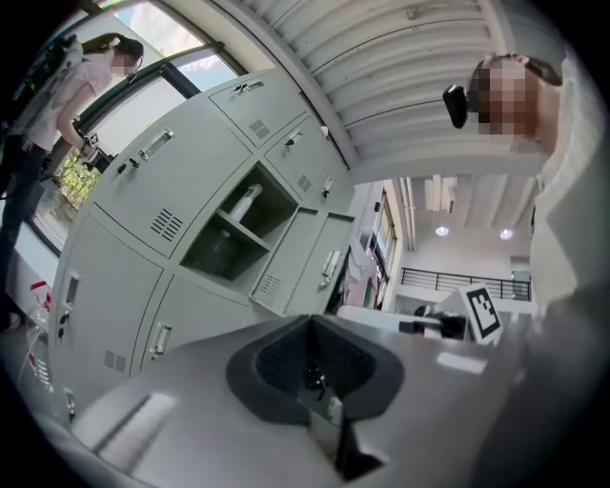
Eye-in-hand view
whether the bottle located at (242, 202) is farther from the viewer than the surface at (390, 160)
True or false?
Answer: False
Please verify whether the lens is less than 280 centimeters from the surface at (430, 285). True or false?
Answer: False
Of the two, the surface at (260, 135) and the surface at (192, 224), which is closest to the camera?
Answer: The surface at (192, 224)
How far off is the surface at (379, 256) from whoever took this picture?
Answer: 341.8 centimeters
